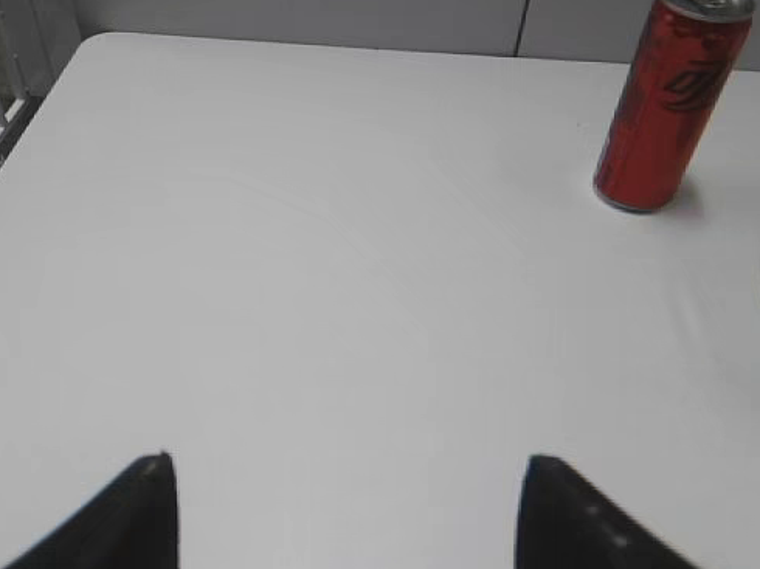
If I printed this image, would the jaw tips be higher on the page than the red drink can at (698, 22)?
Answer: No.
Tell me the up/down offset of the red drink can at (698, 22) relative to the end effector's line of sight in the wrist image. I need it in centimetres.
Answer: 7.4 centimeters up.
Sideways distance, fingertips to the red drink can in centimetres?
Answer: 20.1 centimeters right.
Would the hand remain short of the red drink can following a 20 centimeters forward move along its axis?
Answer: Yes.
